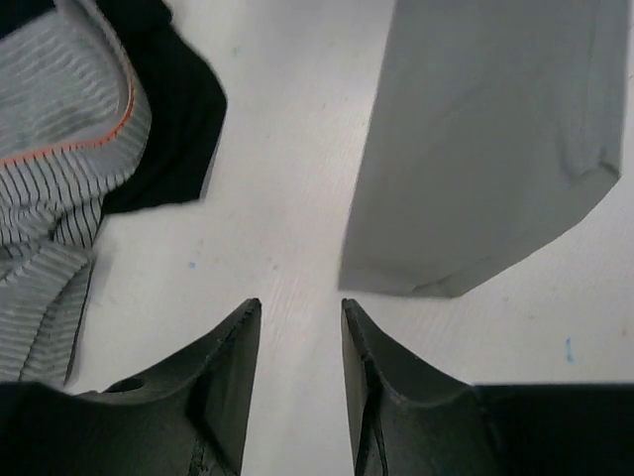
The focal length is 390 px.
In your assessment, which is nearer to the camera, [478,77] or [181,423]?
[181,423]

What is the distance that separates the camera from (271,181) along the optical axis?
0.278m

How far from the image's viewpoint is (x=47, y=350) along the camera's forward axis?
0.278m

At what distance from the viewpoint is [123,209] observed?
0.283 meters

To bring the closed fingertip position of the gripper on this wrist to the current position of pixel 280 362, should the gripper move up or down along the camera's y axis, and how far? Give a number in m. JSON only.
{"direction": "down", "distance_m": 0.063}

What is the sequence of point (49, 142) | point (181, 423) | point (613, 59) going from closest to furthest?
1. point (181, 423)
2. point (613, 59)
3. point (49, 142)

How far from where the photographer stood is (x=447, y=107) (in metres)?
0.263

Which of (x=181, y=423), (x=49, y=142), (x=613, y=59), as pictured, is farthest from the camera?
(x=49, y=142)

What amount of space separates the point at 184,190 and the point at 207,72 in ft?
0.284

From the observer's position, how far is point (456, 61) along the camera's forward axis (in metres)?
0.262

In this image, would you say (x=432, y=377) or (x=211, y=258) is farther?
(x=211, y=258)

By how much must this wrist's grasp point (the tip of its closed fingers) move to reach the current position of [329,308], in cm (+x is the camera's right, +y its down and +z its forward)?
(1.2, 2.4, 12.7)

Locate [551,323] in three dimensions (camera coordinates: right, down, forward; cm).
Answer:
(15.4, 5.6, 25.9)

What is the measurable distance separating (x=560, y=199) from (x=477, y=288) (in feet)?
0.263

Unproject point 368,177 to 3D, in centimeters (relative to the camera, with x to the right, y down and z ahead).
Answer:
(3.1, -4.5, 27.0)

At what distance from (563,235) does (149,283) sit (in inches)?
11.66

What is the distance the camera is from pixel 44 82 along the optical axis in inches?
10.60

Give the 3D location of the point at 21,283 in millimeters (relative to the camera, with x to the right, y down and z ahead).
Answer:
(-197, 27, 249)

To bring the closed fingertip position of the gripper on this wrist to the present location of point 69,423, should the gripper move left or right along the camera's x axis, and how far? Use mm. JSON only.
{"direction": "left", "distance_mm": 17}

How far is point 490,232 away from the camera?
0.859 feet

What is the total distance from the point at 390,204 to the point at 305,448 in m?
0.186

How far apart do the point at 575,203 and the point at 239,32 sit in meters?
0.263

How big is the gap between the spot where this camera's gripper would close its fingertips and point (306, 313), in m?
0.132

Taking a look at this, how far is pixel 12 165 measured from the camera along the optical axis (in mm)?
262

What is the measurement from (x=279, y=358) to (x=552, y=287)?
19.5cm

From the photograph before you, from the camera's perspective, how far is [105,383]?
0.968 feet
